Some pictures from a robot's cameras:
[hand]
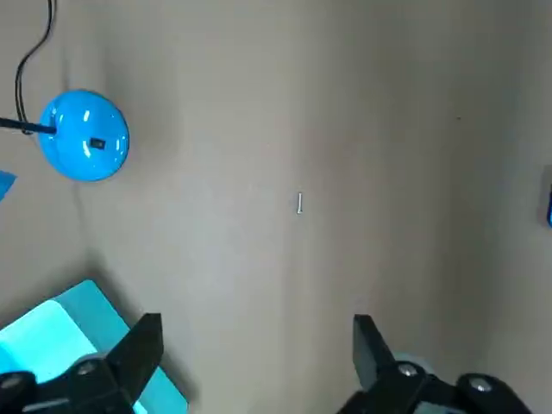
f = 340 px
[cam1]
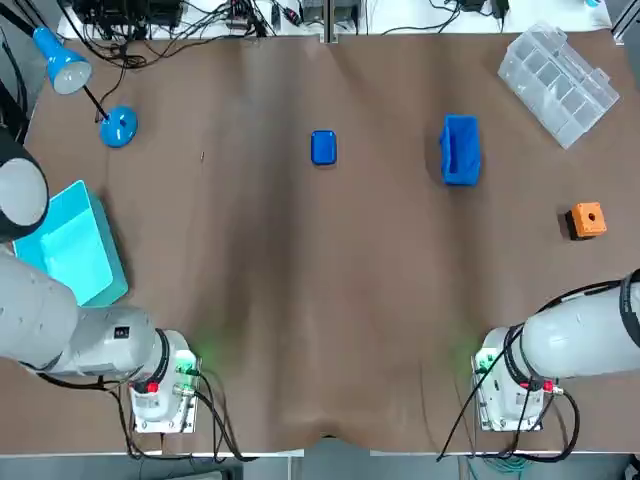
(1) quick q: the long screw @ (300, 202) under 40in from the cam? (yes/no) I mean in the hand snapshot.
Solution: Yes.
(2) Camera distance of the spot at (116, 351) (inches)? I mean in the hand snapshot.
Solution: About 4.3in.
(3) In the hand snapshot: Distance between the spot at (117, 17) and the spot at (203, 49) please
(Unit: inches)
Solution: About 5.4in.
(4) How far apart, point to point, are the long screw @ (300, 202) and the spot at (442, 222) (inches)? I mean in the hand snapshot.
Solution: About 9.5in.
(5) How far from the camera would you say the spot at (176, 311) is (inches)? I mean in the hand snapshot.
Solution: About 23.4in.
